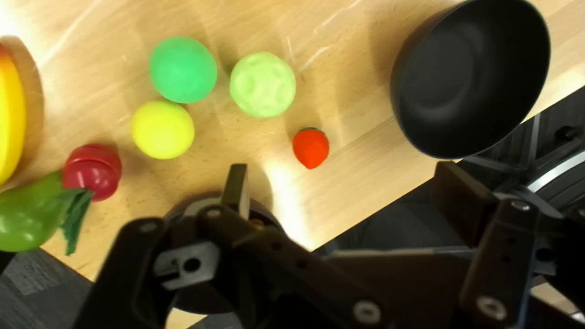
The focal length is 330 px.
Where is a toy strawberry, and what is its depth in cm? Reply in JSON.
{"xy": [310, 148], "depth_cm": 37.4}
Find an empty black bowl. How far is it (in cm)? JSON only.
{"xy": [473, 77], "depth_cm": 39.6}
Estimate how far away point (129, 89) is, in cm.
34.4
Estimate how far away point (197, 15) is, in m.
0.324
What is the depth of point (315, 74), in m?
0.371
